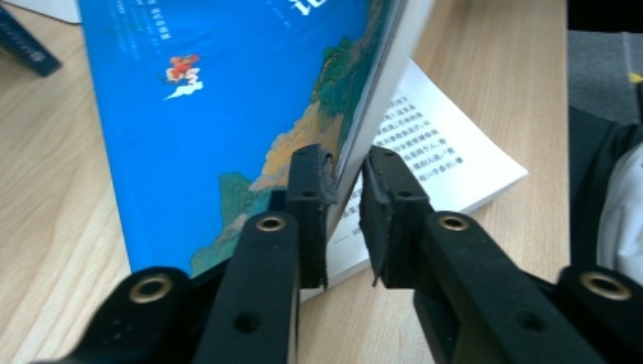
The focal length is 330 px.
Input: What margin of depth does the blue cover at (228,91) have over point (194,305)? Use cm.
Output: 14.1
Input: What distance separates the blue cover at (228,91) from point (14,234)? Use cm.
Output: 13.3
Input: I want the depth gap: how far behind point (14,234) is point (126,85)? Use cm.
Output: 4.4
Input: How much farther than point (94,96) is point (572,84) from the camera? Use cm.
Output: 91.7
Input: Measure point (572,84) to point (373,190), straight line. Use cm.
Output: 139.1
Input: From where this photo was taken, how far away is point (373,190)? Use cm.
Output: 8.8
Input: How far away does point (282,55) sit from the point where this was shot? Use cm.
Output: 21.8
